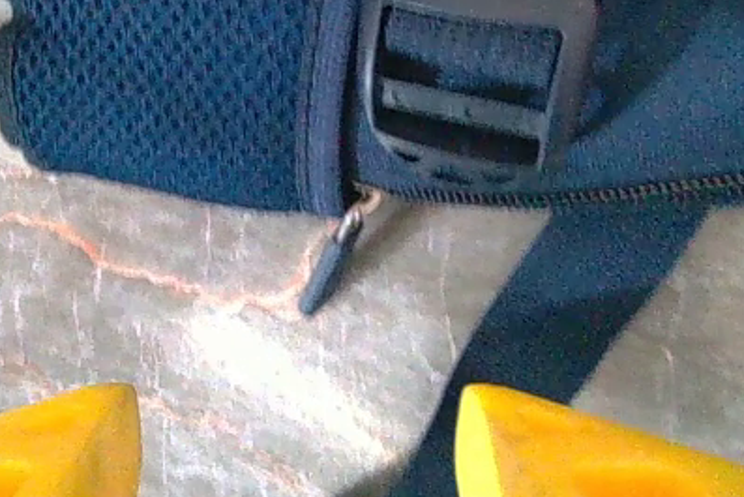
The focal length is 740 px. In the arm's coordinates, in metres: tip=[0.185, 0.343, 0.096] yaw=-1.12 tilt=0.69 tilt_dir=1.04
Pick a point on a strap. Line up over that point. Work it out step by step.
Strap: pixel (572, 321)
Where the gripper would land: (446, 332)
Error right in the image ≈ 0.027 m
Error up in the image ≈ 0.005 m
Image right, in the arm's axes = (cos(yaw), sin(yaw)) = (cos(-1.12), sin(-1.12)) = (0.436, -0.900)
Image up, in the arm's axes = (-sin(yaw), cos(yaw)) = (0.900, 0.436)
Move = error right × image right + error up × image up = 0.027 × (0.436, -0.900) + 0.005 × (0.900, 0.436) = (0.016, -0.022) m
Goal = tip + move = (0.185, 0.343) + (0.016, -0.022) = (0.201, 0.321) m
Length of the move = √(0.016² + (-0.022)²) = 0.027 m
Lined up already (within 0.02 m)? 0.027 ≥ 0.02, so no
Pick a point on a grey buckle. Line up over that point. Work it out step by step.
Grey buckle: pixel (478, 75)
Where the gripper would land: (446, 332)
Error right in the image ≈ 0.020 m
Error up in the image ≈ 0.047 m
Image right, in the arm's axes = (cos(yaw), sin(yaw)) = (cos(-1.12), sin(-1.12)) = (0.436, -0.900)
Image up, in the arm's axes = (-sin(yaw), cos(yaw)) = (0.900, 0.436)
Move = error right × image right + error up × image up = 0.020 × (0.436, -0.900) + 0.047 × (0.900, 0.436) = (0.051, 0.002) m
Goal = tip + move = (0.185, 0.343) + (0.051, 0.002) = (0.236, 0.345) m
Length of the move = √(0.051² + 0.002²) = 0.051 m
Lined up already (within 0.02 m)? 0.051 ≥ 0.02, so no
